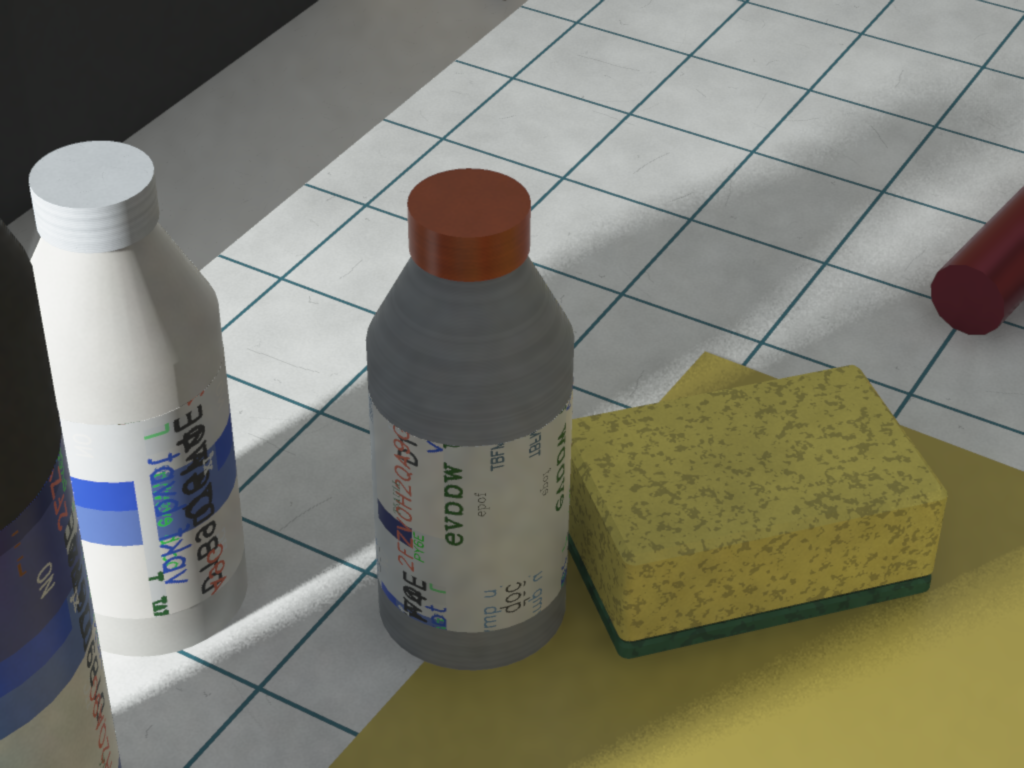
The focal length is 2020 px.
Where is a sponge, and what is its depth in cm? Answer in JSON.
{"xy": [748, 510], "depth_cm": 54.7}
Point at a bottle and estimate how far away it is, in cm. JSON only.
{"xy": [138, 402], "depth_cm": 50.2}
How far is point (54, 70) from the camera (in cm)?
225.7
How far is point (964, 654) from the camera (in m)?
0.559
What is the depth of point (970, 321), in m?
0.670
